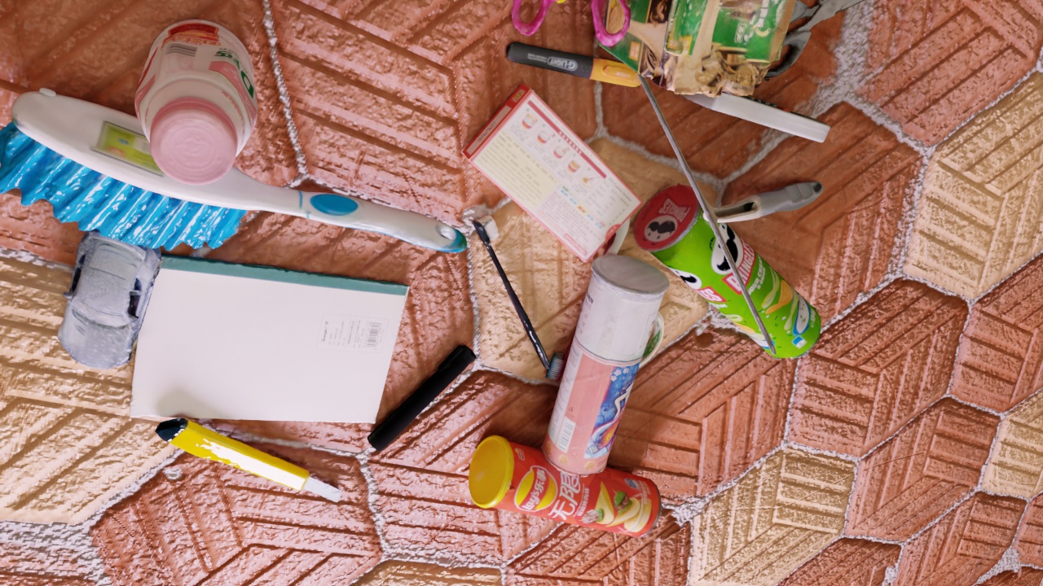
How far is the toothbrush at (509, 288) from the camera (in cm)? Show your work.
Edges: (475, 219), (549, 368)
Actual size parallel to the image plane ≈ 15.5 cm
Size in the image = √((549 - 475)² + (368 - 219)²) = 166 px
Focal length ≈ 750 px
Depth = focal length × actual size / size in the image = 750 × 15.5 / 166 = 70.0 cm
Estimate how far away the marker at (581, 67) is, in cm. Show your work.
Edges: (505, 51), (638, 77)
Actual size parallel to the image plane ≈ 11.1 cm
Size in the image = √((638 - 505)² + (77 - 51)²) = 136 px
Depth = focal length × actual size / size in the image = 750 × 11.1 / 136 = 61.2 cm
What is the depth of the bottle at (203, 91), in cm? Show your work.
Edges: (196, 19), (196, 184)
Actual size parallel to the image plane ≈ 9.9 cm
Size in the image = 184 - 19 = 165 px
Depth = focal length × actual size / size in the image = 750 × 9.9 / 165 = 45.0 cm
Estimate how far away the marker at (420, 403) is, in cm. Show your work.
Edges: (372, 446), (470, 348)
Actual size parallel to the image plane ≈ 13.2 cm
Size in the image = √((470 - 372)² + (446 - 348)²) = 139 px
Depth = focal length × actual size / size in the image = 750 × 13.2 / 139 = 71.2 cm
